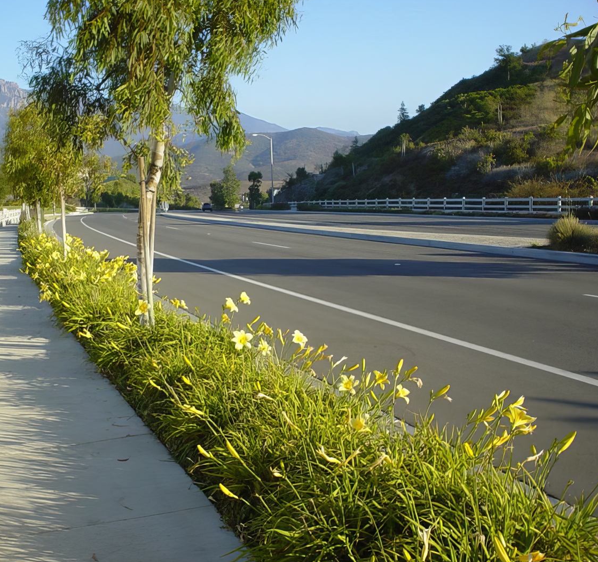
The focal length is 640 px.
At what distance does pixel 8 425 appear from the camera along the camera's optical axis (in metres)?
4.69

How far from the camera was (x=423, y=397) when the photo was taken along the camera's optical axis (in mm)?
5454

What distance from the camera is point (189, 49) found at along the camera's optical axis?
6.55 meters

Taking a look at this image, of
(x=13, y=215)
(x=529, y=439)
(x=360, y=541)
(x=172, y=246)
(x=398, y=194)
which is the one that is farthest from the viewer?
(x=398, y=194)

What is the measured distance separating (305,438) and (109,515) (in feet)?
3.65

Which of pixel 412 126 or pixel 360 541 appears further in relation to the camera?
pixel 412 126

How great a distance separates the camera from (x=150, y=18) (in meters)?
5.76

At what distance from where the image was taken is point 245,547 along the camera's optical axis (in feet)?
10.0

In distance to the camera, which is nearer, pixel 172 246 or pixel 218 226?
pixel 172 246

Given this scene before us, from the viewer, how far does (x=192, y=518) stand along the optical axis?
11.0 ft

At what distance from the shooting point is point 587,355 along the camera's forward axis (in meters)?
6.61

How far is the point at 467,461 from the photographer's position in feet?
9.65

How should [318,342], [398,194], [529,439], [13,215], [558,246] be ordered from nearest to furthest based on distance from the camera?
[529,439] < [318,342] < [558,246] < [13,215] < [398,194]

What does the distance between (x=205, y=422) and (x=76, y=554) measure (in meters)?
1.29

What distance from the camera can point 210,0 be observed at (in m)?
6.27

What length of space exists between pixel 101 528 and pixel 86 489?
0.47m

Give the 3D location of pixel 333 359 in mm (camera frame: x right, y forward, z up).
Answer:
(355, 6602, -804)

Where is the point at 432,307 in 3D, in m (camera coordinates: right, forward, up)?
(1.97, 9.43, -0.39)

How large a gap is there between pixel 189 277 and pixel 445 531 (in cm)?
1130

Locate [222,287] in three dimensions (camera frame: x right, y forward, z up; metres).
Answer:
(-1.42, 11.85, -0.12)

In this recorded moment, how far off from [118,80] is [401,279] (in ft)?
23.3

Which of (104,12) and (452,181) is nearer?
(104,12)

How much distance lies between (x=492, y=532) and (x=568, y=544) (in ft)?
1.00
